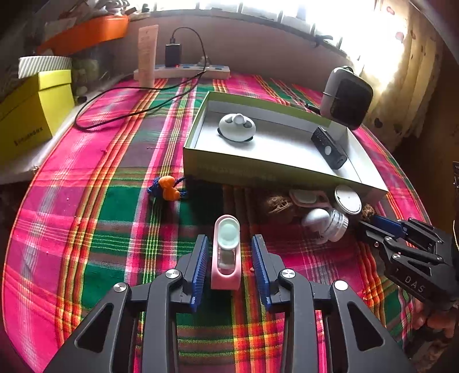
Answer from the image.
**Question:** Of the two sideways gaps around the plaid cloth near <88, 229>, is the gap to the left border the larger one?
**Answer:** No

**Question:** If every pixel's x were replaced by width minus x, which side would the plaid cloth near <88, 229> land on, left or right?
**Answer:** Right

